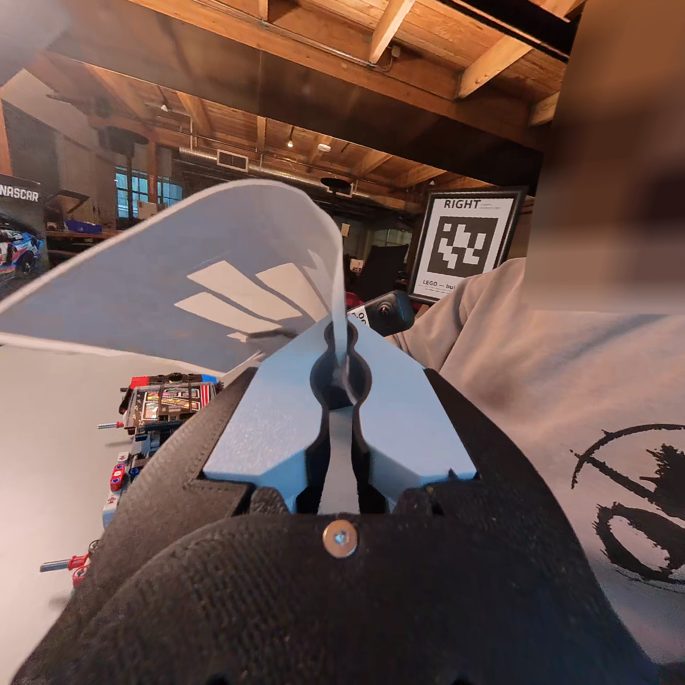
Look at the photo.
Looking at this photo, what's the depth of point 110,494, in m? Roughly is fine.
0.23 meters
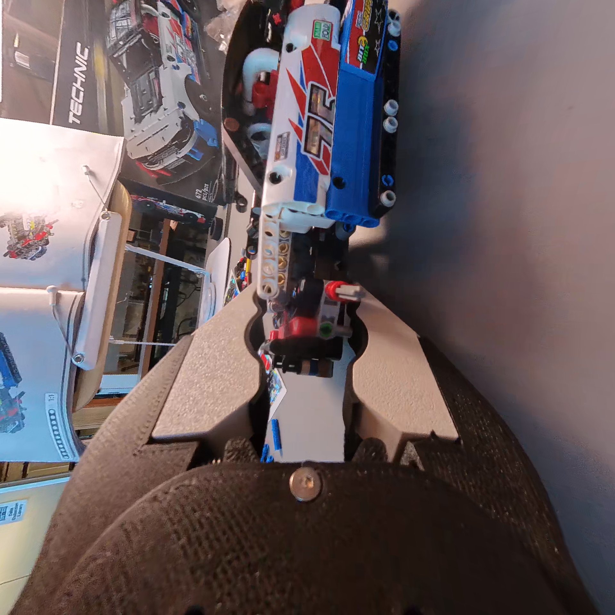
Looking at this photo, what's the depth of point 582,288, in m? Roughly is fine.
0.08 meters
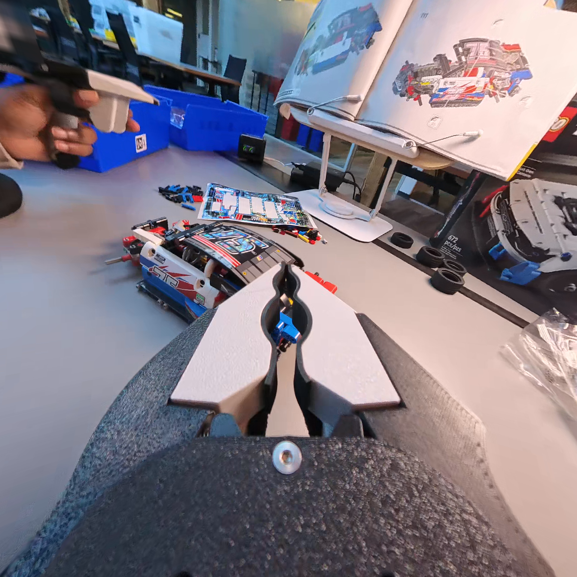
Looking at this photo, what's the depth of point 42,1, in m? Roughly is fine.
3.78 meters
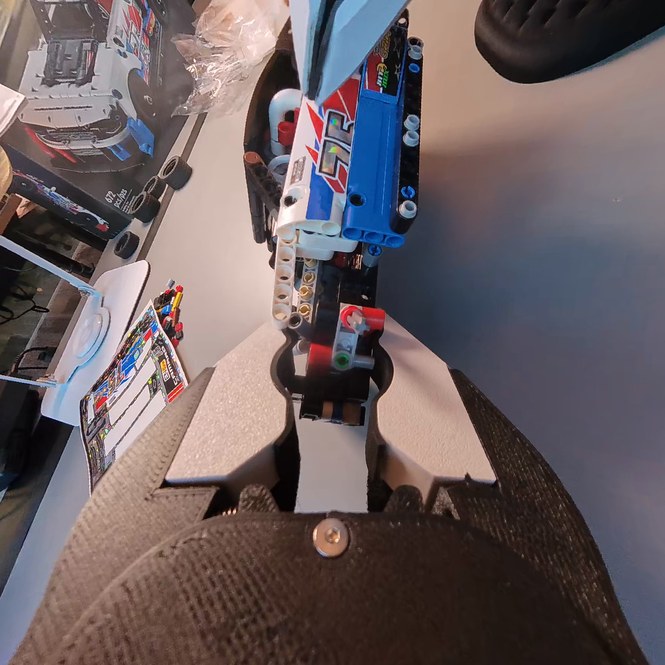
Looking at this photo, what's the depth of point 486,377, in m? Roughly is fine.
0.15 meters
